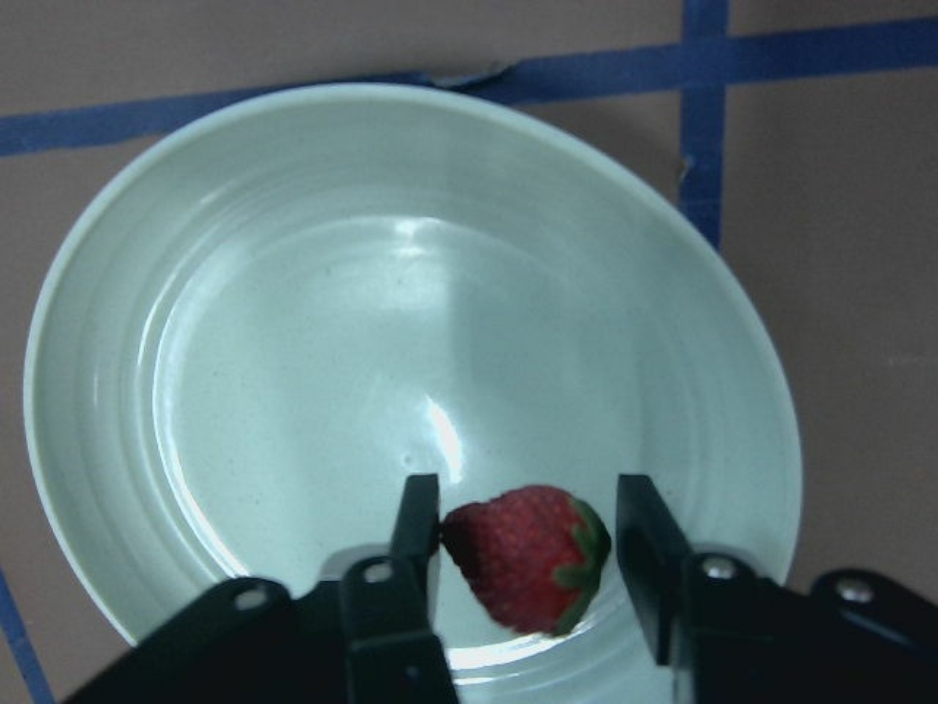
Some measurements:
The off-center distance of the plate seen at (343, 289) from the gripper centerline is 2 inches left.
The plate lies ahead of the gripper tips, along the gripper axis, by 1 inch.
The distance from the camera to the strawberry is 6 inches.
